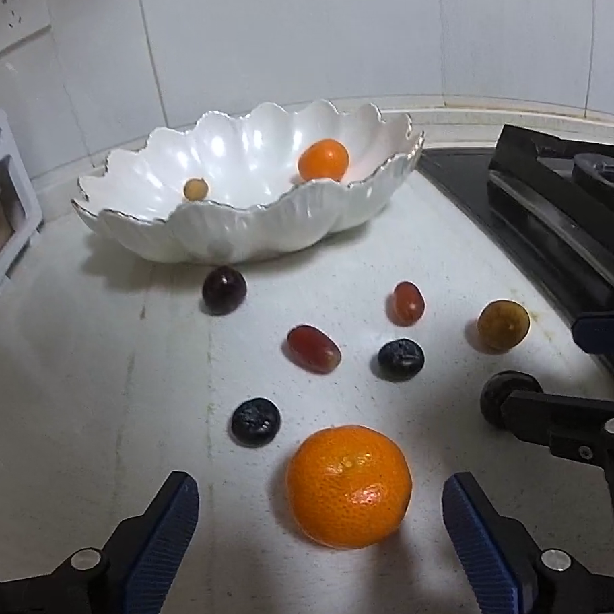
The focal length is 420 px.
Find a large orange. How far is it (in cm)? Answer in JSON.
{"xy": [349, 486], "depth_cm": 12.9}
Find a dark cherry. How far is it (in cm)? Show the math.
Pixel: (224, 291)
Edges: (224, 266), (224, 315)
Span in pixels = 315 − 266 = 49 px
Actual span ≈ 3.0 cm
Depth = focal length × actual span / span in pixels = 420 × 3.0 / 49 = 25.7 cm
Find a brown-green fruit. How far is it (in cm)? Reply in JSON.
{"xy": [503, 324], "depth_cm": 19.4}
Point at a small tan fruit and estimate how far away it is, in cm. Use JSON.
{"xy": [195, 190], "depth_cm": 34.4}
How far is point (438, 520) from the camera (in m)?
0.151
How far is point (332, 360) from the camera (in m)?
0.202
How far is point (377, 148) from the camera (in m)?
0.340
